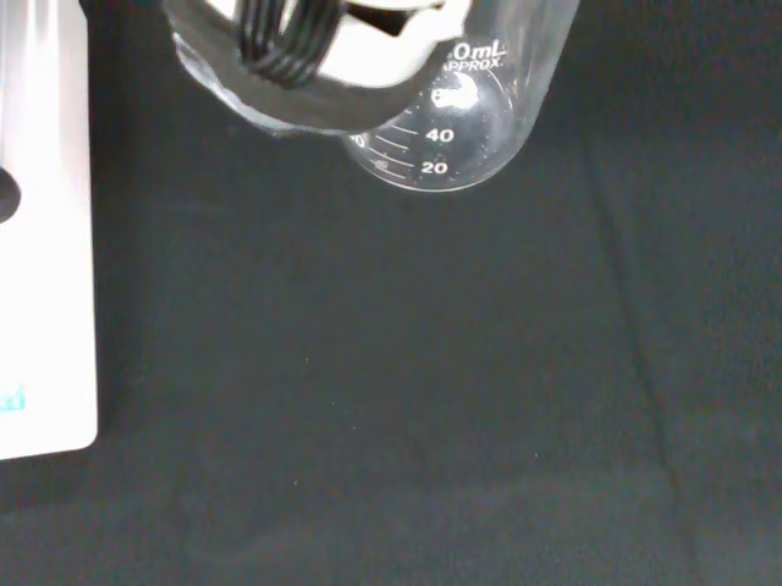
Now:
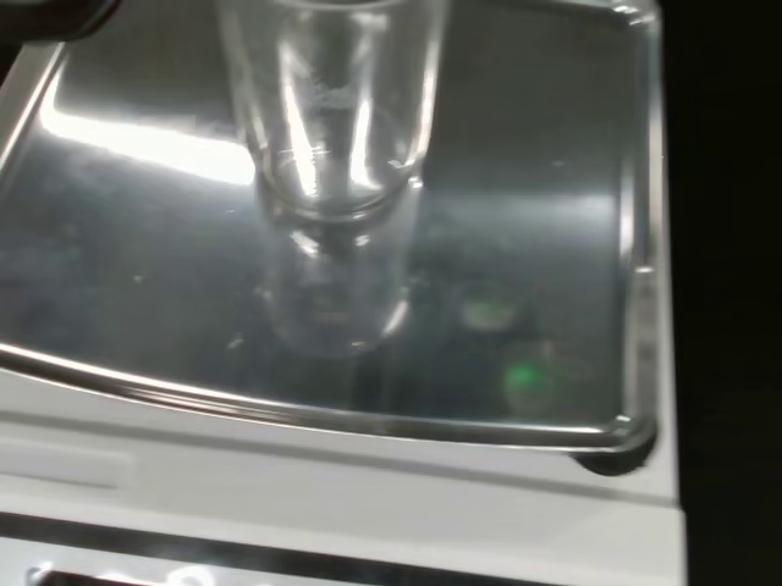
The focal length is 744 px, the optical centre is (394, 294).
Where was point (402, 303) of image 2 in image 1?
out of view
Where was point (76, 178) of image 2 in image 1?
out of view
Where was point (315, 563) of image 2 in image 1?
out of view
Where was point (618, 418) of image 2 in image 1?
out of view
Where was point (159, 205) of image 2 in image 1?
out of view
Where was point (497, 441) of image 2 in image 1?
out of view
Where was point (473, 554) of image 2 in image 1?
out of view
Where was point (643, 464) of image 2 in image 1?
[11, 216]
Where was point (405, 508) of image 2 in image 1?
out of view
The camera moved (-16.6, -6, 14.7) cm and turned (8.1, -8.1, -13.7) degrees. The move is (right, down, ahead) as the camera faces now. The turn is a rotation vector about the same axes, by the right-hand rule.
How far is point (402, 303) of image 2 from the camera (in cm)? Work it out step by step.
Same point in image 1: out of view, so can't triangulate
Depth by eye ~ 19.8 cm
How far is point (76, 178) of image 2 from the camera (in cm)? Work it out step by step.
Same point in image 1: out of view, so can't triangulate
Depth by eye ~ 21.1 cm
